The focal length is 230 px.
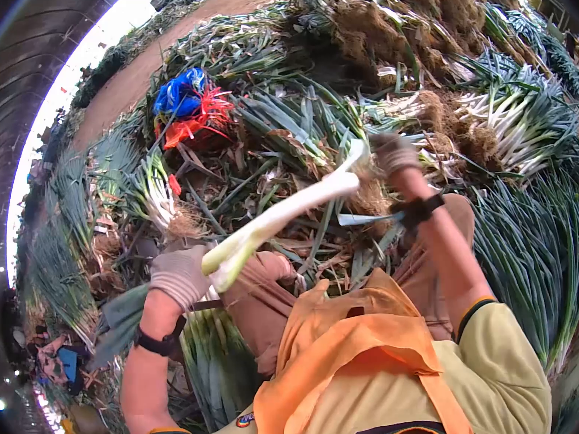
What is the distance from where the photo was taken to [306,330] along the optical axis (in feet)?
1.344

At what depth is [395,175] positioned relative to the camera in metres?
0.333

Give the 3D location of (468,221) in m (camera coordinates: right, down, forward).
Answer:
(0.393, 0.008, 0.386)

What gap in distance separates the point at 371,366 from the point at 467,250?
226mm

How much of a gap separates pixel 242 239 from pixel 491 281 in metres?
0.686

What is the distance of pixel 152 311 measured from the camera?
25.4 centimetres

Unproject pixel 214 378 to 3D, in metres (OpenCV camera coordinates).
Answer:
(-0.249, 0.523, 0.578)

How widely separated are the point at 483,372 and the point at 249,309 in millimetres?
456

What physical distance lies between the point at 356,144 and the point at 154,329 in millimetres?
459

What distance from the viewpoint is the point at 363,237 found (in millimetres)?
806

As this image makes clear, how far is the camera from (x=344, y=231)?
86.0cm

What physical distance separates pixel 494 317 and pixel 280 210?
0.333 m

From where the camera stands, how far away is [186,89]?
1.011 metres

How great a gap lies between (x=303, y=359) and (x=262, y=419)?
0.331ft

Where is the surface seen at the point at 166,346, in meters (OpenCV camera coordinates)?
(-0.175, 0.181, 0.249)

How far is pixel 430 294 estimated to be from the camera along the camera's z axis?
376 millimetres

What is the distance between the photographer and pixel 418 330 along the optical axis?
23.2 cm

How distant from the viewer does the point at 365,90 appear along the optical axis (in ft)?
3.383
